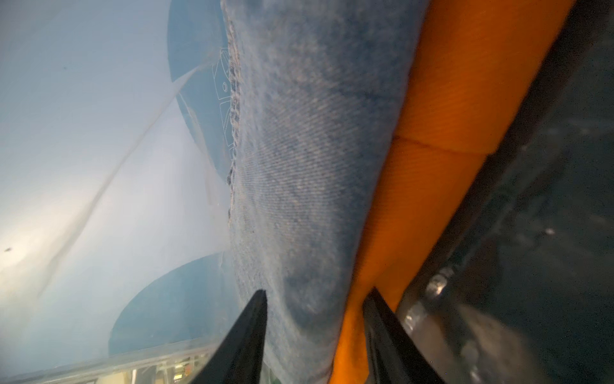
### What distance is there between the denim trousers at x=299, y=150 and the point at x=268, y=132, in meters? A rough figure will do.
Around 0.02 m

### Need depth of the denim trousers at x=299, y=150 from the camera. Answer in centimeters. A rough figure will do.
Around 7 cm

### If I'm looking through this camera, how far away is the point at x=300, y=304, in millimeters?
Around 97 mm

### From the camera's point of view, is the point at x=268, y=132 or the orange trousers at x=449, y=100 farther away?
The point at x=268, y=132

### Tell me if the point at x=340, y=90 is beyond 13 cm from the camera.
No

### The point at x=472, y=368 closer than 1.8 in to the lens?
No

